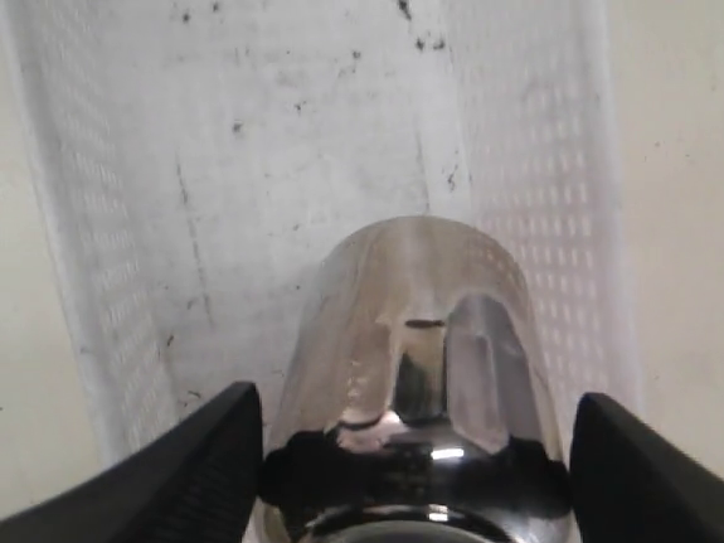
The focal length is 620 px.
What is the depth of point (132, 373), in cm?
22.9
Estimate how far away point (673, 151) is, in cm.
29.4
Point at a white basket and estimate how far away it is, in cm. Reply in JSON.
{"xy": [140, 203], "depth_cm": 22.4}
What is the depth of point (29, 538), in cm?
7.0
